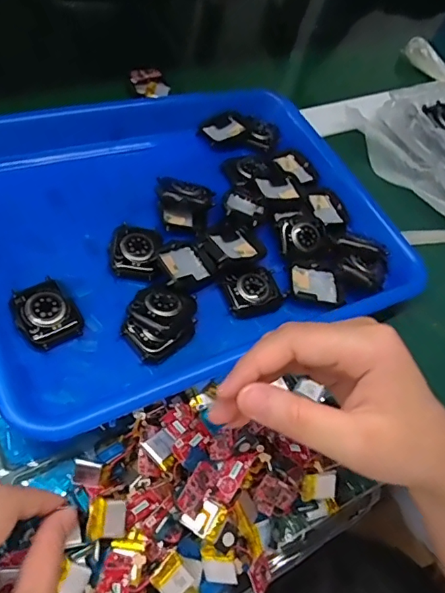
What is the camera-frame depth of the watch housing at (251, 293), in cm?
35.4
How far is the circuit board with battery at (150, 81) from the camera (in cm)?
47.5
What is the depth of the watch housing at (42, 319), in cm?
30.7
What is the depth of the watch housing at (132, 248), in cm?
34.5
